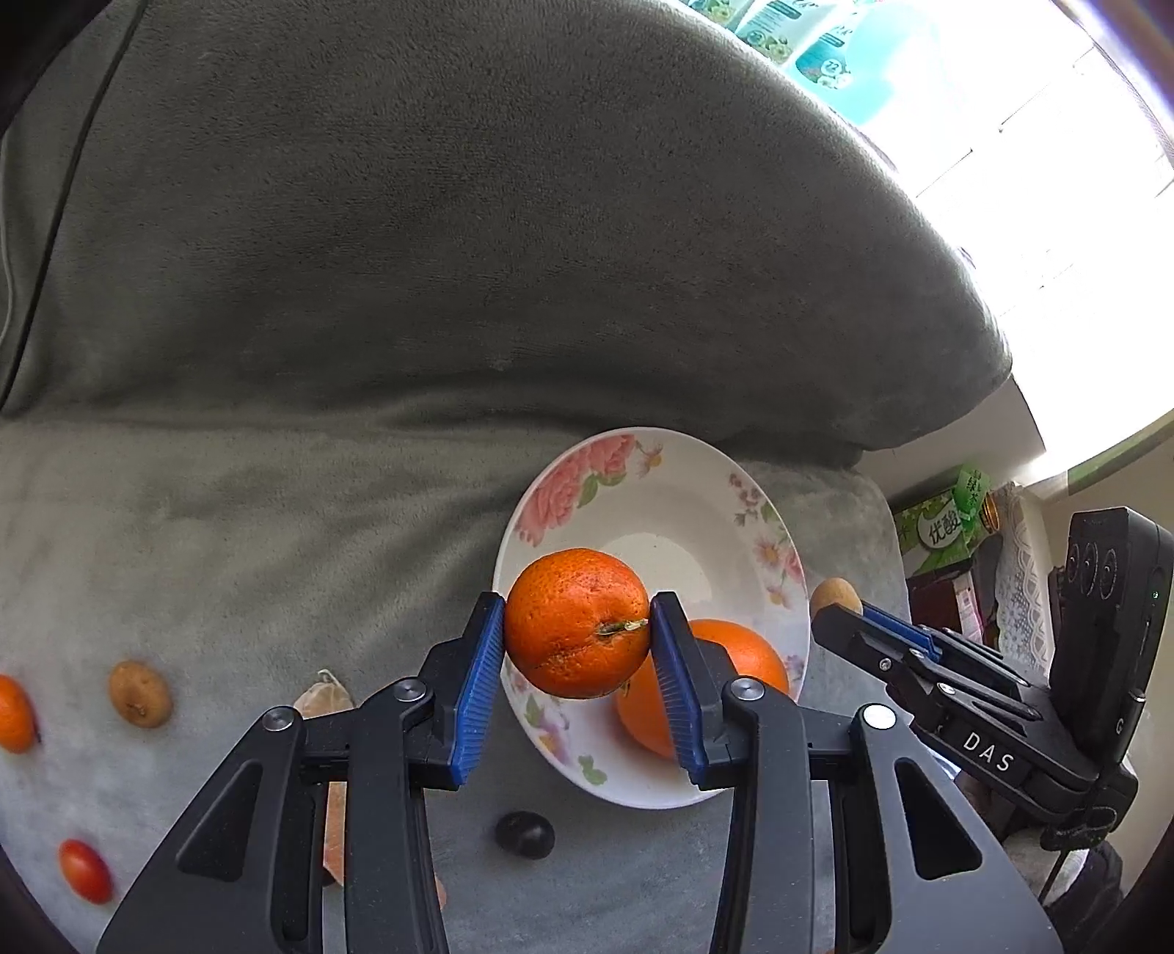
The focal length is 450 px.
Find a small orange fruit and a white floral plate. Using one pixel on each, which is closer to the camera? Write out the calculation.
Small orange fruit: at (577, 607), depth ≈ 10.0 cm
White floral plate: at (654, 498), depth ≈ 22.9 cm
Comparison: 10.0 < 22.9
Closer: small orange fruit
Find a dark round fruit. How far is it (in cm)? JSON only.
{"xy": [523, 833], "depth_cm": 14.0}
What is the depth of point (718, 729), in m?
0.066
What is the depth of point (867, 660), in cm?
14.2
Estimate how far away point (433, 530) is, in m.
0.185
